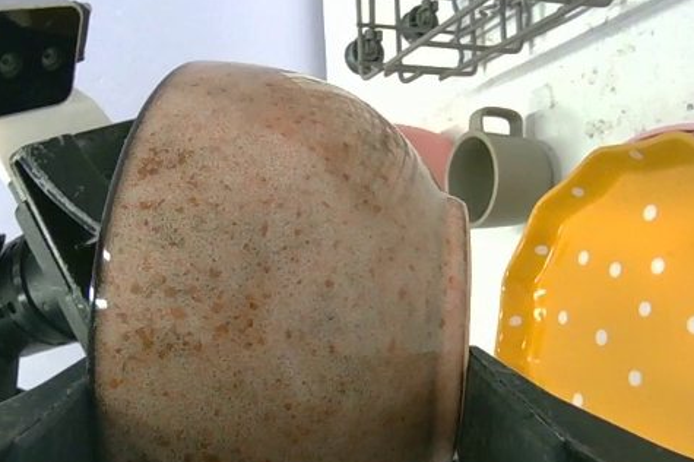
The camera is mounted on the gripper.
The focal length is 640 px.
- Would the right arm have the shorter reach to the handle, if arms stood at the photo's left and right edges?
- Yes
- Suppose the picture is shown in a mirror. Does the handle then appear on the right?
- No
